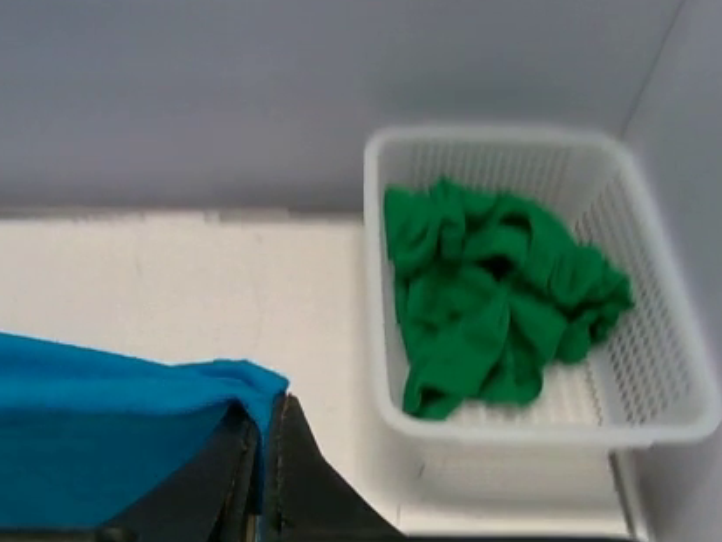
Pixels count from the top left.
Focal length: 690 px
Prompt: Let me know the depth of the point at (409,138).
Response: 711 mm

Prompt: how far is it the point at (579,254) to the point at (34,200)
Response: 595 mm

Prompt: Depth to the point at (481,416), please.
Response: 622 mm

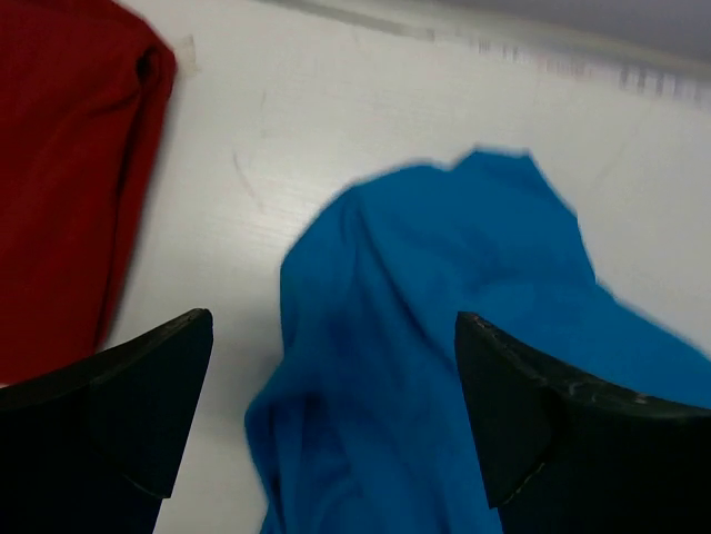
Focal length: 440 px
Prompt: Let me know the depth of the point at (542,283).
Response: 251 mm

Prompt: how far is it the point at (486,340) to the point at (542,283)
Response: 157 mm

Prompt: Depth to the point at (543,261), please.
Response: 251 mm

